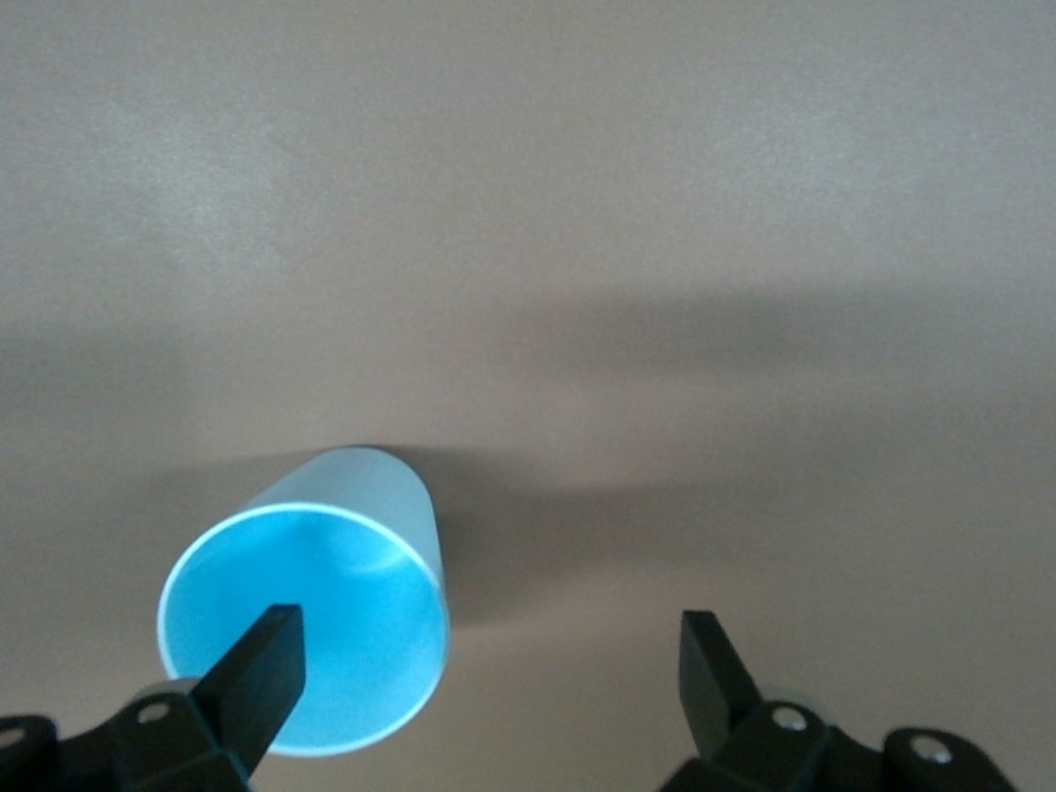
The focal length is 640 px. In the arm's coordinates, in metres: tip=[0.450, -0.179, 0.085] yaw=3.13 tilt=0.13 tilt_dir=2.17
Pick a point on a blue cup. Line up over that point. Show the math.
Blue cup: at (339, 543)
Going straight down, the gripper lands at: (489, 512)
Offset right in the image ≈ -0.059 m
Offset up in the image ≈ -0.009 m
Image right, in the arm's axes = (cos(yaw), sin(yaw)) = (cos(3.13), sin(3.13)) = (-1.000, 0.012)
Image up, in the arm's axes = (-sin(yaw), cos(yaw)) = (-0.012, -1.000)
Move = offset right × image right + offset up × image up = -0.059 × (-1.000, 0.012) + (-0.009) × (-0.012, -1.000) = (0.059, 0.008) m
New position = tip + move = (0.450, -0.179) + (0.059, 0.008) = (0.509, -0.171) m
Length of the move = √(0.059² + 0.008²) = 0.060 m
Lined up before the move (within 0.02 m)? 0.060 ≥ 0.02, so no
